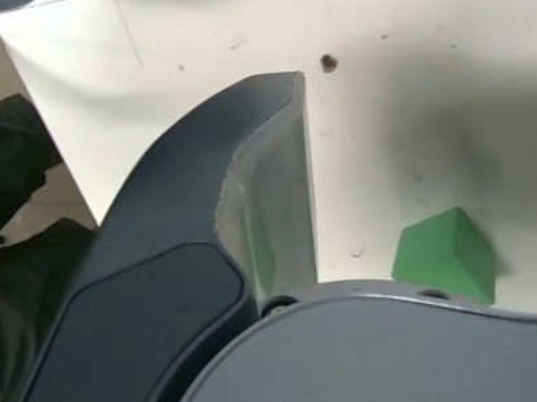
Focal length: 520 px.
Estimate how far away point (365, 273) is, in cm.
34.7
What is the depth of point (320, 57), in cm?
27.7
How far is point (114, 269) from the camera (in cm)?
7.4
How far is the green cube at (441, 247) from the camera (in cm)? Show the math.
True size ≈ 5.6 cm
Edges: (399, 237), (496, 262)
Size in the image = sqrt((496 - 399)^2 + (262 - 237)^2) = 100 px
Depth = focal length * true size / size in the image = 520 * 5.6 / 100 = 29.1 cm
